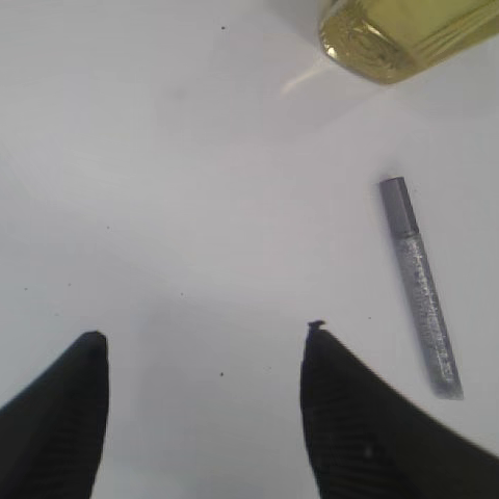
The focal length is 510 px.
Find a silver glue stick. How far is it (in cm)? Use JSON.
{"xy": [420, 286], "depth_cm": 28.0}
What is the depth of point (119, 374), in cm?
26.2
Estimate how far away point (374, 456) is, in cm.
7.7
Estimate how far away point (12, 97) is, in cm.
25.5
